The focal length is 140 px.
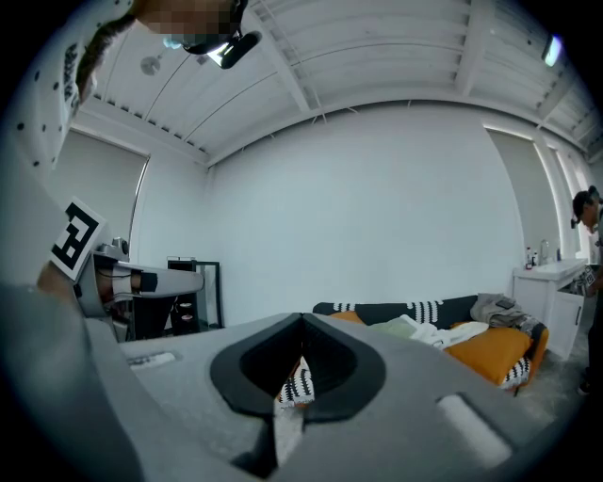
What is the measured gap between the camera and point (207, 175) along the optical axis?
6.839 feet

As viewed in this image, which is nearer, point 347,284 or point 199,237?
point 347,284

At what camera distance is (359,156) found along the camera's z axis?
121.6 centimetres

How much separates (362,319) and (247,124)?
8.409 feet

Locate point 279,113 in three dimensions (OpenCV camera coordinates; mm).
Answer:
(-309, -1608, 1417)

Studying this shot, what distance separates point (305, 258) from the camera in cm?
130.8

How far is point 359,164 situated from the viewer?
121.0cm

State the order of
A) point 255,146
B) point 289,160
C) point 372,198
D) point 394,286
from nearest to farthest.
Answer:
point 394,286 < point 372,198 < point 289,160 < point 255,146

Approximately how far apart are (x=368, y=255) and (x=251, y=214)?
53.31 inches

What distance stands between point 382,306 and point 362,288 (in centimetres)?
21.9

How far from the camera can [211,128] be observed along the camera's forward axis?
1.472m

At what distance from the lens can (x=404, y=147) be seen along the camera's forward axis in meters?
1.050

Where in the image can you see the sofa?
(489, 354)

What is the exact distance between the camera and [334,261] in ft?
3.963

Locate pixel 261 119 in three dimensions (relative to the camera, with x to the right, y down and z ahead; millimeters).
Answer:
(-555, -1600, 1480)

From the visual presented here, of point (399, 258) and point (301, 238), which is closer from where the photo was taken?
point (399, 258)

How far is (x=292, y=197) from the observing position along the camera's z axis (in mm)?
1440

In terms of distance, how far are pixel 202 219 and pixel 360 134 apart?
2.489m
